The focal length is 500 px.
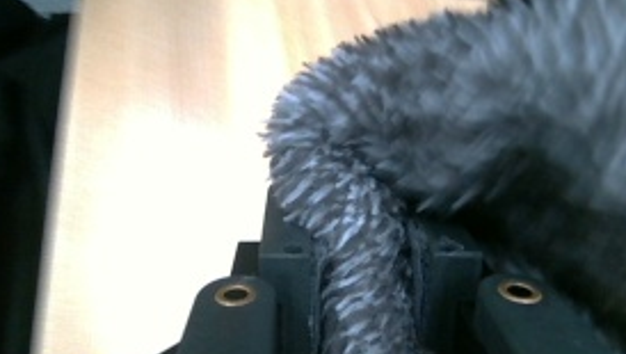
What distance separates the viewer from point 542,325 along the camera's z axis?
62 mm

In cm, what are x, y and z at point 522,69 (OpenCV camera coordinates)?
(3.4, -1.7, 8.0)

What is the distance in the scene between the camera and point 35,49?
0.836 feet

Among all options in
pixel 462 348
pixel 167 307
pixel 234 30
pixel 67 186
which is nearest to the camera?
pixel 462 348

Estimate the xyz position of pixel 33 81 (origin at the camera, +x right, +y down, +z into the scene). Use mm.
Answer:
(-138, -47, 241)

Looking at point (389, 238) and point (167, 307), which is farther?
point (167, 307)

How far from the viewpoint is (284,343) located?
7.4cm

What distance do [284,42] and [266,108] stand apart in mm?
33

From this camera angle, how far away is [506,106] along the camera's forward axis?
8.0 centimetres

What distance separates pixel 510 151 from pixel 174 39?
0.494 ft

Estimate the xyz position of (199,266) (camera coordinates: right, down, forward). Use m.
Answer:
(-0.033, 0.026, 0.146)

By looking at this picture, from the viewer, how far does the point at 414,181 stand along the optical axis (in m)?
0.085

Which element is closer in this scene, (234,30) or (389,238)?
(389,238)

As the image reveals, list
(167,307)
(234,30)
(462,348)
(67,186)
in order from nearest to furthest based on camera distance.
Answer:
(462,348) → (167,307) → (67,186) → (234,30)

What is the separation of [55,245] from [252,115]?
0.247ft

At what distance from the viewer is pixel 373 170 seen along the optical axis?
0.282 feet

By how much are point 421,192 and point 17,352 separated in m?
0.170

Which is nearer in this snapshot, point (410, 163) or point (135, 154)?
point (410, 163)

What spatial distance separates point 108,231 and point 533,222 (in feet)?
0.397

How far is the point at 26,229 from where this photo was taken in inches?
7.85

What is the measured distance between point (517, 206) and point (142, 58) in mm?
153

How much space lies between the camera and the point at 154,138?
17.0 centimetres

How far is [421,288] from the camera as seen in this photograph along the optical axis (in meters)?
0.077
